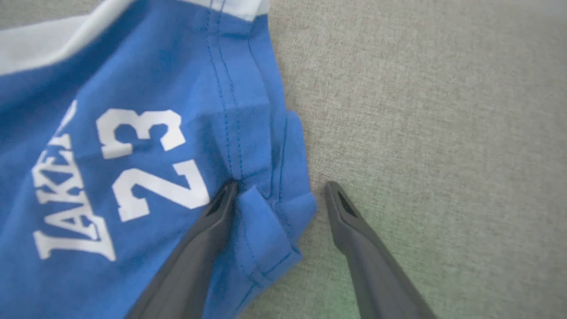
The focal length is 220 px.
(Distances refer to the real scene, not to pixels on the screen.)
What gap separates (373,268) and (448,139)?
0.278 ft

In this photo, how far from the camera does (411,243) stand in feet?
0.325

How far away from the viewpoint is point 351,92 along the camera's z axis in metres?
0.115

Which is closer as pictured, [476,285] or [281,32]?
[476,285]

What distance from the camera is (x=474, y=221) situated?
10.0 centimetres

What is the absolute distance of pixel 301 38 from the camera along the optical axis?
12.4 cm

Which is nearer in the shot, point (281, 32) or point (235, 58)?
point (235, 58)

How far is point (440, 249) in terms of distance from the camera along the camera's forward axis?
0.098 meters

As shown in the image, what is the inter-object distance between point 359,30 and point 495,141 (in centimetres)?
9.6

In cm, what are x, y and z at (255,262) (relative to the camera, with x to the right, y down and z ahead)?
(-1.2, 3.5, 8.6)

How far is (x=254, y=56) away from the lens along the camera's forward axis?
10.8cm

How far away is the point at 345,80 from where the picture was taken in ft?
0.382

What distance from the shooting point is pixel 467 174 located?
0.341 feet

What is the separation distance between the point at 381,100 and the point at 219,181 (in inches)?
3.64

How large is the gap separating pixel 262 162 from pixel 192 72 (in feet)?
0.181

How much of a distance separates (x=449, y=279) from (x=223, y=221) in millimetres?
104

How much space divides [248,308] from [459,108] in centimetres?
14.5

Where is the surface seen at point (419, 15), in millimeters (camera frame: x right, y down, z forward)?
(82, -98, 127)

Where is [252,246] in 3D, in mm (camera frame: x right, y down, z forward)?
(-13, 29, 87)

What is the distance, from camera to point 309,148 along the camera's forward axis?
10.9cm

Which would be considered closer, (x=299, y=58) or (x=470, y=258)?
(x=470, y=258)
